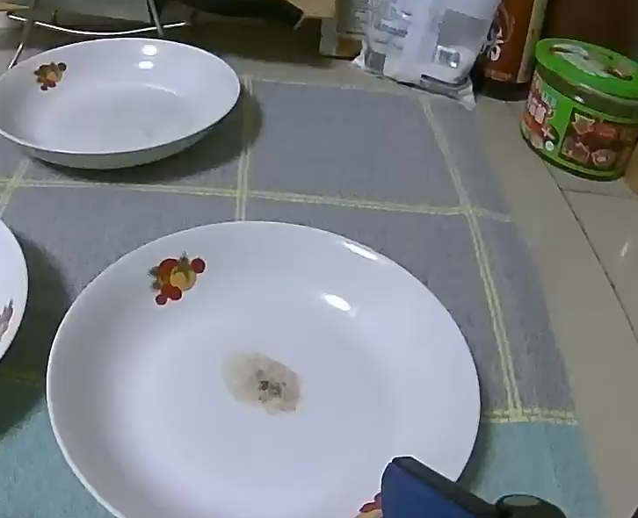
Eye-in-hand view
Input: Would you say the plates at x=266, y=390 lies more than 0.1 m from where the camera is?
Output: Yes
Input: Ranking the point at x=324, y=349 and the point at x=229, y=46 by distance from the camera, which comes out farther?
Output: The point at x=229, y=46
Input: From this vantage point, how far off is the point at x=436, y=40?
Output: 0.517 m
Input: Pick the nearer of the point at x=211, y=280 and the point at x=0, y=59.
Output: The point at x=211, y=280
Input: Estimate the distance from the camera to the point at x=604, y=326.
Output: 0.359 m
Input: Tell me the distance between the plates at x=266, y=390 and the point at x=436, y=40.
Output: 0.354 m
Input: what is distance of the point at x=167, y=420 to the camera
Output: 0.265 m
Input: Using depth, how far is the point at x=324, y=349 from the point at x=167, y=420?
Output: 0.082 m
